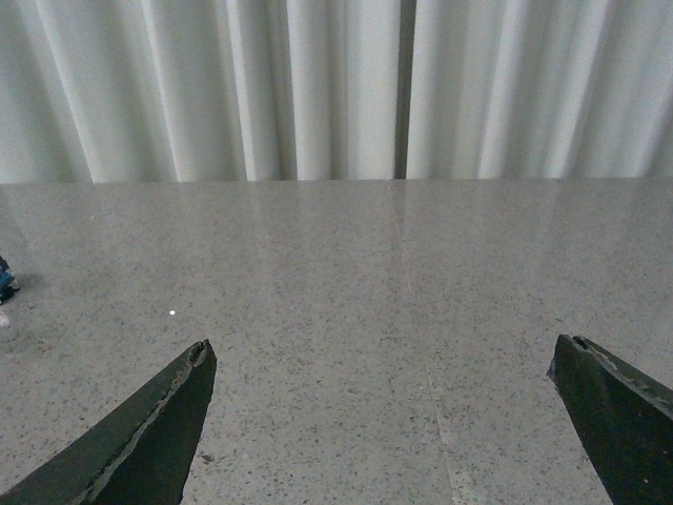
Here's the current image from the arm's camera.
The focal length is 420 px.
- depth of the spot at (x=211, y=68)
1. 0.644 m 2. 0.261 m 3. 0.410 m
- 1. 0.644 m
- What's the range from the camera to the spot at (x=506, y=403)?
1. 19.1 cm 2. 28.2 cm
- 2. 28.2 cm
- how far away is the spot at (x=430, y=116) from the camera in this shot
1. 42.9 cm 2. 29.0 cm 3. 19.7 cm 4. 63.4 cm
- 4. 63.4 cm
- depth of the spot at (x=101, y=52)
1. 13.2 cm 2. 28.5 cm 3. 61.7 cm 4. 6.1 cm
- 3. 61.7 cm
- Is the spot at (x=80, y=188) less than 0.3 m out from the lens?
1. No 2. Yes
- 1. No
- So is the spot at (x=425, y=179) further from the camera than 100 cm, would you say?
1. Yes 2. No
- 2. No
